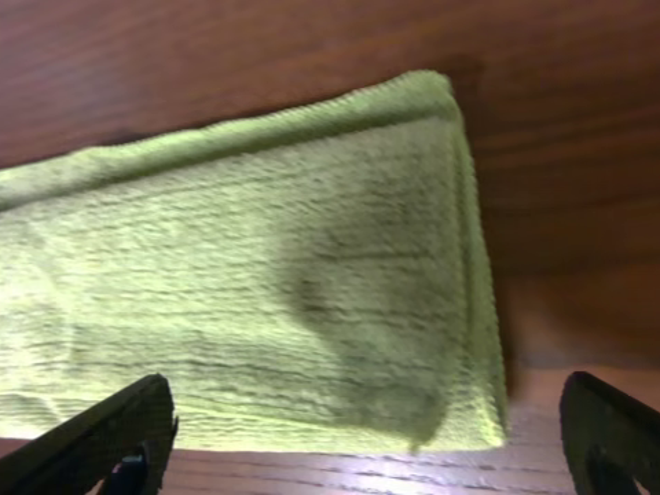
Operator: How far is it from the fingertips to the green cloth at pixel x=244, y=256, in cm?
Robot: 5.9 cm
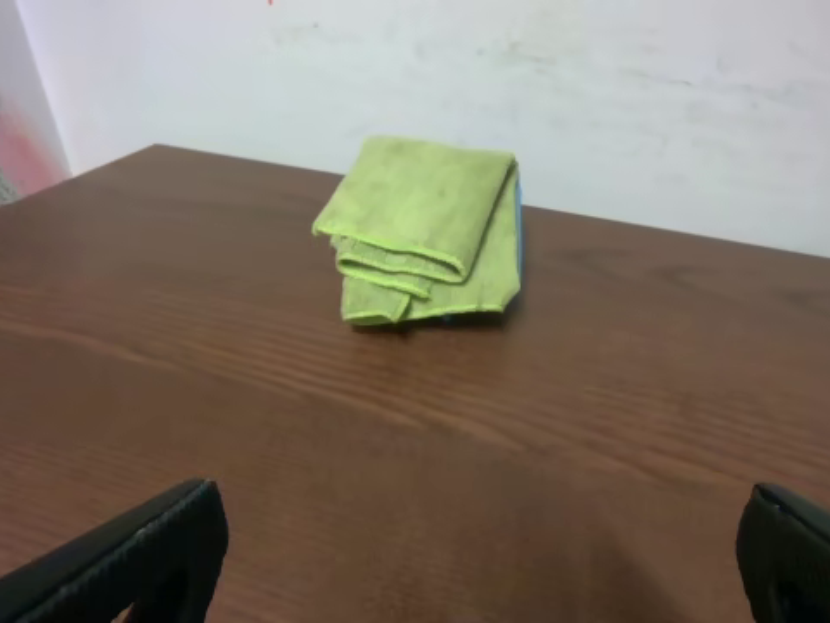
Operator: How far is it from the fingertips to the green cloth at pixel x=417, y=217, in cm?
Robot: 32.6 cm
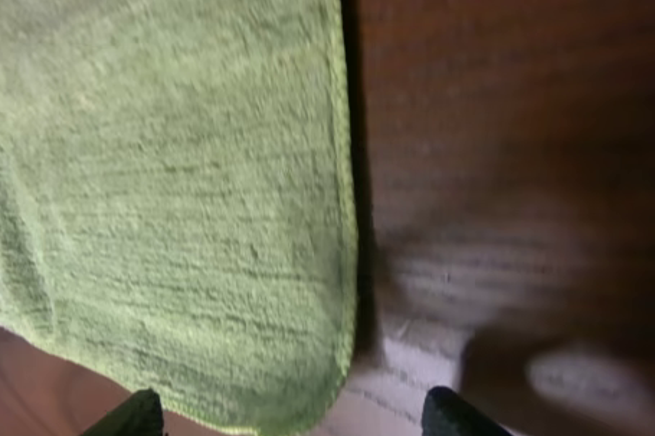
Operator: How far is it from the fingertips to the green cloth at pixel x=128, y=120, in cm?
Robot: 9.8 cm
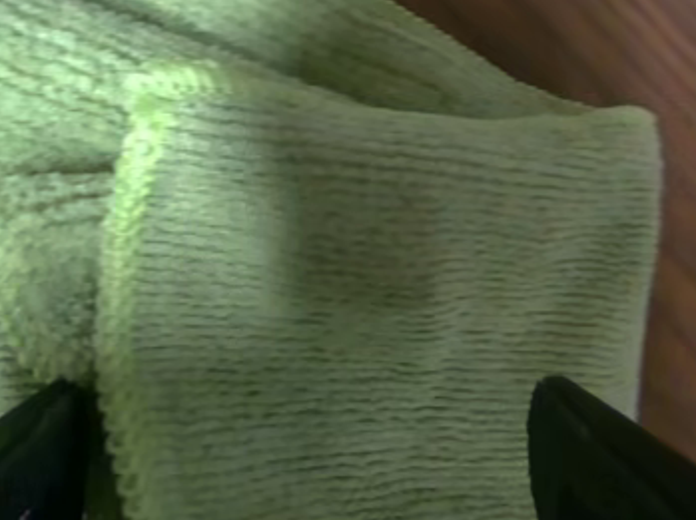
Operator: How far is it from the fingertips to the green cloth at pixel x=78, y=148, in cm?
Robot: 5.6 cm
